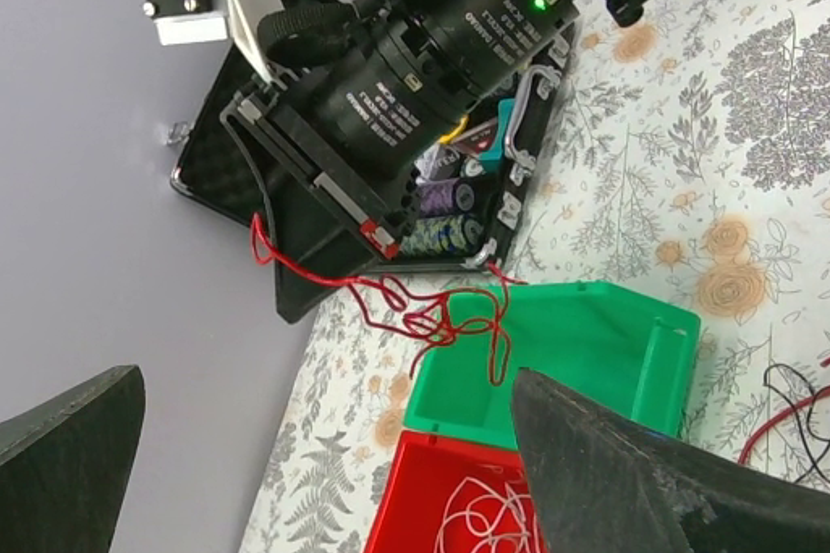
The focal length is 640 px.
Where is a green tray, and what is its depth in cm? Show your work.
Position in the image: (602, 338)
Edge pixels: (422, 371), (695, 358)
Size in pixels = √((695 − 422)² + (371 − 358)²) = 273 px
Real size ≈ 18.9 cm
Distance from the camera = focal length × real size ÷ size in pixels = 640 × 18.9 ÷ 273 = 44.3 cm
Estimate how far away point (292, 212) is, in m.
0.32
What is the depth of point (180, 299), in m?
0.69
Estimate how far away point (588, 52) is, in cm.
62.7
